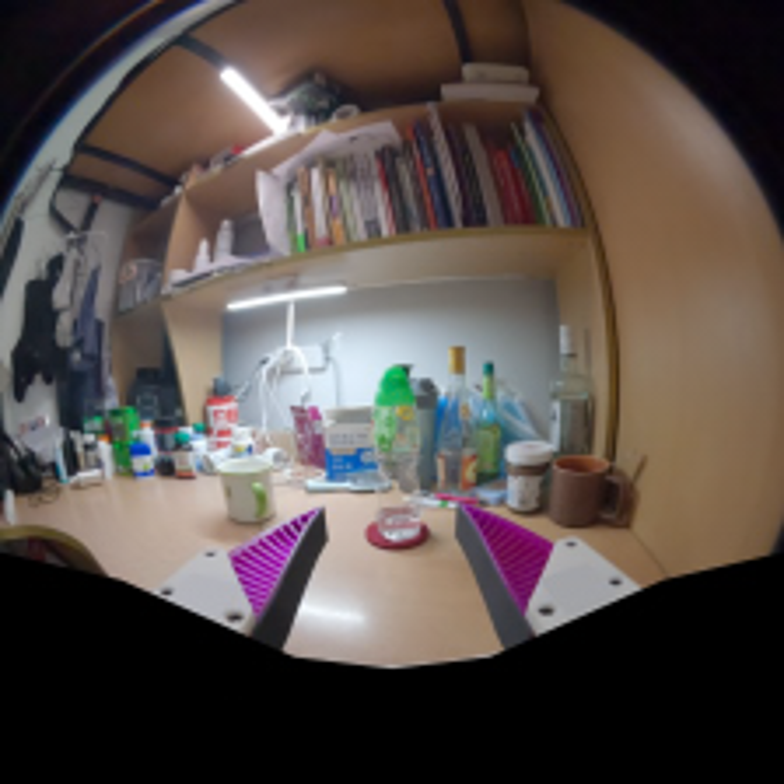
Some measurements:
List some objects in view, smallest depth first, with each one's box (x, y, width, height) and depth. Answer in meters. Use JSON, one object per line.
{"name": "brown mug", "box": [546, 455, 84, 73], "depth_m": 0.351}
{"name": "clear plastic bottle", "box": [374, 368, 46, 174], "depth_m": 0.369}
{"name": "red round coaster", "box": [364, 522, 66, 28], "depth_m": 0.402}
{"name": "light green mug", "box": [217, 455, 59, 67], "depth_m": 0.411}
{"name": "book", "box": [462, 122, 42, 106], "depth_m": 0.423}
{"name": "book", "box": [413, 122, 39, 106], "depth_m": 0.445}
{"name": "book", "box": [427, 102, 35, 126], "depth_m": 0.445}
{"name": "clear glass bottle", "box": [550, 326, 42, 129], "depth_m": 0.476}
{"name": "book", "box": [402, 136, 28, 95], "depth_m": 0.482}
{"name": "book", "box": [322, 161, 24, 84], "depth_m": 0.523}
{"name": "book", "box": [312, 161, 20, 87], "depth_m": 0.525}
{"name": "clear glass bottle", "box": [438, 346, 38, 148], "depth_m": 0.536}
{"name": "green glass bottle", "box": [476, 364, 24, 119], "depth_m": 0.571}

